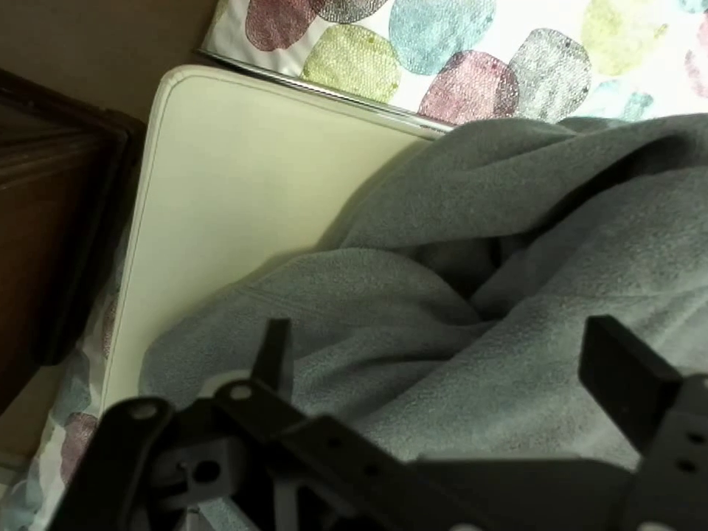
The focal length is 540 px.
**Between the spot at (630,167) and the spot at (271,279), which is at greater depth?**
The spot at (271,279)

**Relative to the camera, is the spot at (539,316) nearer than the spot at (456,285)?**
Yes

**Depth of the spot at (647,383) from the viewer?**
12.9 cm

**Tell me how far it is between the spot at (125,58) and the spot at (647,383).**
112.5 cm

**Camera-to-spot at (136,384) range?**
29.9 cm

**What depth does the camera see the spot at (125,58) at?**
103.5 cm

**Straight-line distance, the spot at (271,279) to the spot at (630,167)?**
15.6 cm

